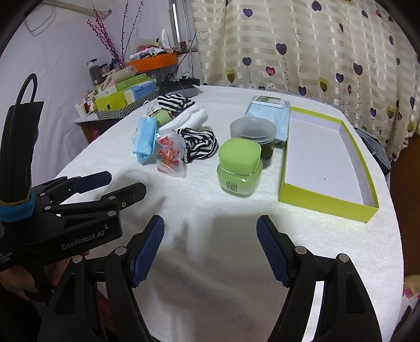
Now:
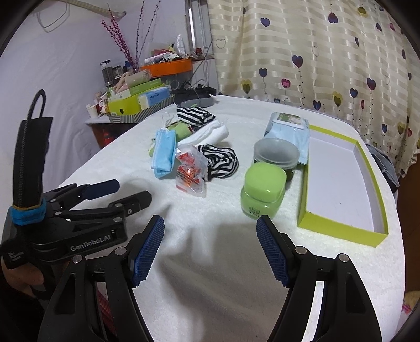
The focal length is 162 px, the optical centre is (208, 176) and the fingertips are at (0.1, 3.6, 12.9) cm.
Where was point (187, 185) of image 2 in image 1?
[167, 166]
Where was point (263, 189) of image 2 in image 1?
[237, 161]
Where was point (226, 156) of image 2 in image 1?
[205, 138]
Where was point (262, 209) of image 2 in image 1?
[239, 183]
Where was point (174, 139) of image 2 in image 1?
[155, 125]
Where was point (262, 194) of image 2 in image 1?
[237, 167]
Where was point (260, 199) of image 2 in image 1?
[236, 172]
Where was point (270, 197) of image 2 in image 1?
[245, 169]
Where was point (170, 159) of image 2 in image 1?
[151, 144]
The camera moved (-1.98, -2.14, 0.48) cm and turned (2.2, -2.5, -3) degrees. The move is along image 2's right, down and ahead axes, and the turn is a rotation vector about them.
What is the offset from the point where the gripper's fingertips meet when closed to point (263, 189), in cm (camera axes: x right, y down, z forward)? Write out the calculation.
Same point in image 1: (237, 161)
Lens distortion: small
Corrected for the turn = (237, 161) rotated by (-2.2, 2.5, 3) degrees = (245, 169)
Shift in y = 169 - 189 = -20 px
Pixels from centre = 169 - 176 = -7 px
Depth = (focal length * move down - pixels from centre * move ahead) / shift = (162 * (-2.14) - (-7) * 0.48) / (-20) = (-346.68 - (-3.36)) / (-20) = -343.32 / (-20) = 17.2 cm
Right of the camera ≈ 6.0 cm
Down from the camera ≈ 1.4 cm
From the fingertips = (right, down, depth) - fingertips = (6.0, 1.4, 17.2) - (0.1, 3.6, 12.9) = (5.9, -2.2, 4.3) cm
If I closed now, would that point be between the fingertips? no
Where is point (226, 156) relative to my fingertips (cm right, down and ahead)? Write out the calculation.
Same point in image 1: (205, 138)
Lens distortion: small
Corrected for the turn = (205, 138) rotated by (-2.2, 2.5, 3) degrees = (214, 145)
Shift in x = 214 - 226 = -12 px
Pixels from centre = 214 - 208 = 6 px
Depth = (focal length * move right - pixels from centre * move ahead) / shift = (162 * (-1.98) - 6 * 0.48) / (-12) = (-320.76 - 2.88) / (-12) = -323.64 / (-12) = 27.0 cm
Right of the camera = (x - centre x) * depth / focal length = (226 - 208) * 27.0 / 162 = 3.0 cm
Down from the camera = (y - centre y) * depth / focal length = (156 - 176) * 27.0 / 162 = -3.3 cm
From the fingertips = (right, down, depth) - fingertips = (3.0, -3.3, 27.0) - (0.1, 3.6, 12.9) = (2.9, -6.9, 14.1) cm
If I closed now, would that point be between the fingertips? no
